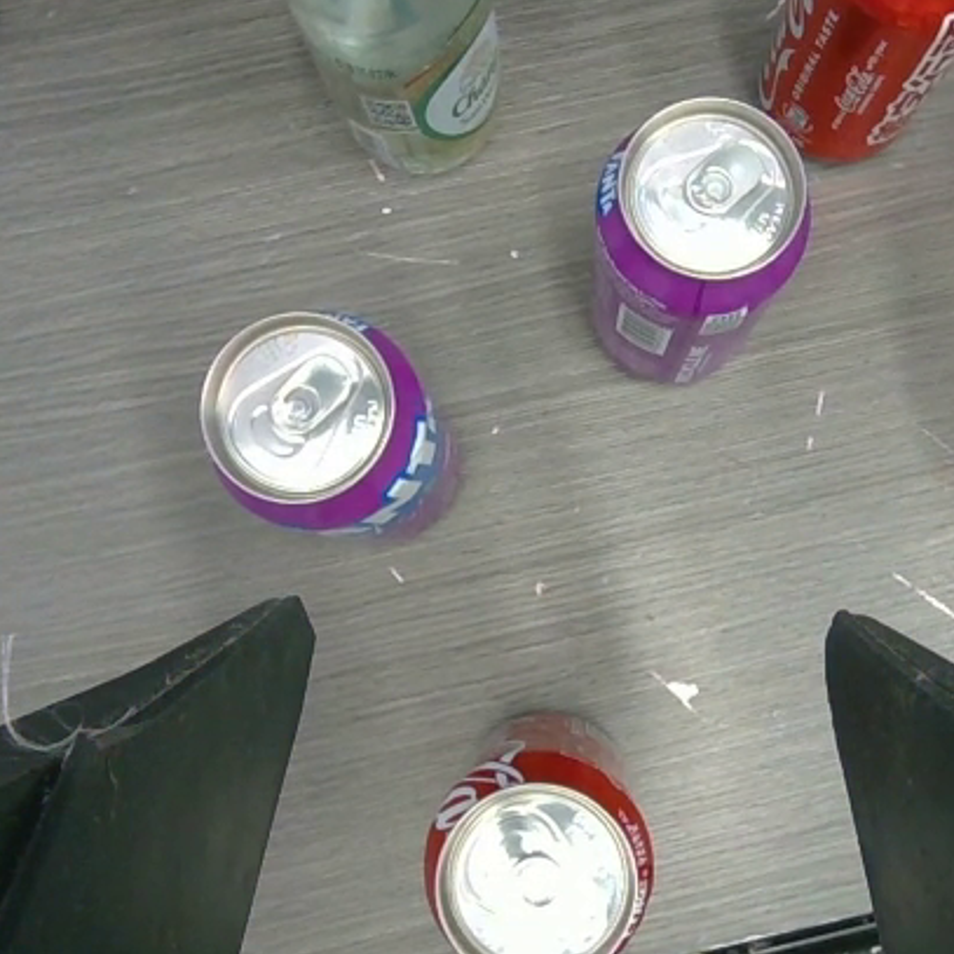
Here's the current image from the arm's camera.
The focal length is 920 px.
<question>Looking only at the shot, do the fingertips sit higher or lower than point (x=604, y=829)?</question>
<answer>Higher</answer>
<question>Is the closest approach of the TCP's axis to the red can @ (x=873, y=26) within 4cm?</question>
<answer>No</answer>
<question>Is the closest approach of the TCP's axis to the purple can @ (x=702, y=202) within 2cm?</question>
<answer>No</answer>
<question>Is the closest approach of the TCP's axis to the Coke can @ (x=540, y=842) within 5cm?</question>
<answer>No</answer>
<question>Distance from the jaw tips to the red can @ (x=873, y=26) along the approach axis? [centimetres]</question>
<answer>22.4cm</answer>
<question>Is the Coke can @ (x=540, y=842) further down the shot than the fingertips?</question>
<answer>Yes</answer>
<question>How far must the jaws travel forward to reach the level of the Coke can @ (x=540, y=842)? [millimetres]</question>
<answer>6mm</answer>
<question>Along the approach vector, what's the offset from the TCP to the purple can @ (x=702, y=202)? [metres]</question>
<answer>0.155m</answer>
